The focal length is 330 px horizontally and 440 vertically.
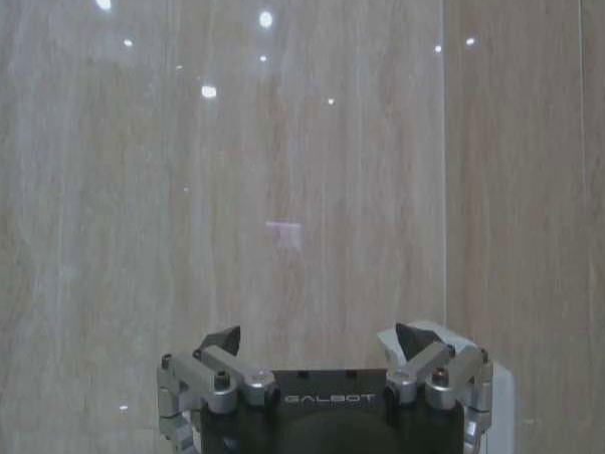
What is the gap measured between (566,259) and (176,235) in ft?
1.72

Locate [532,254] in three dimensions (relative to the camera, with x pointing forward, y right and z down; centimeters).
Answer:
(39.7, 28.7, 2.6)

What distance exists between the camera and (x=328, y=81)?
59.7 cm

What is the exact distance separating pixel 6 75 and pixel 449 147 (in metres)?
0.72

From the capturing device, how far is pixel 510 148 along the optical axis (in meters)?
0.44

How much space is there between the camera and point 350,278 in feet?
1.81

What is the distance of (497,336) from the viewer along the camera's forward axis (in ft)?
1.48

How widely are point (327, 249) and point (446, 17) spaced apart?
15.72 inches

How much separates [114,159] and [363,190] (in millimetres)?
411

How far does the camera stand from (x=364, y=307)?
54.6cm

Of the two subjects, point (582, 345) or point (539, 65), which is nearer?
point (582, 345)

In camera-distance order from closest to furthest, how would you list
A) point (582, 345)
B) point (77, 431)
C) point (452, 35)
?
point (582, 345)
point (77, 431)
point (452, 35)

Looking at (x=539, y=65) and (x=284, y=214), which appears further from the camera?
(x=284, y=214)

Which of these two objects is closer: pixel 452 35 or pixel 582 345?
pixel 582 345

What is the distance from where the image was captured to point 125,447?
48.2 centimetres

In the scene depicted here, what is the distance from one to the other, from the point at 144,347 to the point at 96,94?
30.7cm

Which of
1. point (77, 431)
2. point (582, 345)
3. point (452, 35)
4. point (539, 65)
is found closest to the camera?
point (582, 345)

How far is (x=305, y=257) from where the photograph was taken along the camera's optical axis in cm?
54.7

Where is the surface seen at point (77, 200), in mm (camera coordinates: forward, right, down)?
(505, -348, -31)

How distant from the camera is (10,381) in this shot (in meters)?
0.48

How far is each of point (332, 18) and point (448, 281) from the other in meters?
0.42

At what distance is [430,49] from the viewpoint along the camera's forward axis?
63.1 centimetres

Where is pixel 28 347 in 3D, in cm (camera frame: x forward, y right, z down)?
(48.3, -40.9, 13.4)
